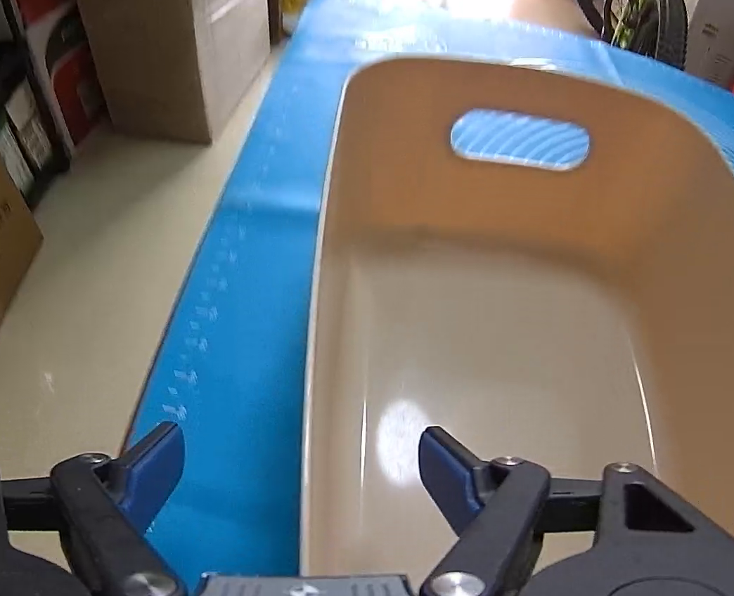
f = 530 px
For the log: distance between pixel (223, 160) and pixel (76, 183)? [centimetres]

31.0 centimetres.

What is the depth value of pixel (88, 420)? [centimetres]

66.0 centimetres.

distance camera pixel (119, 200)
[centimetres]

90.7 centimetres.

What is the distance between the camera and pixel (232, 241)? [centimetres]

30.0 centimetres.

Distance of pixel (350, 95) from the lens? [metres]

0.211 metres.

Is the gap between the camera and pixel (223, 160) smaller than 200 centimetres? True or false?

True.

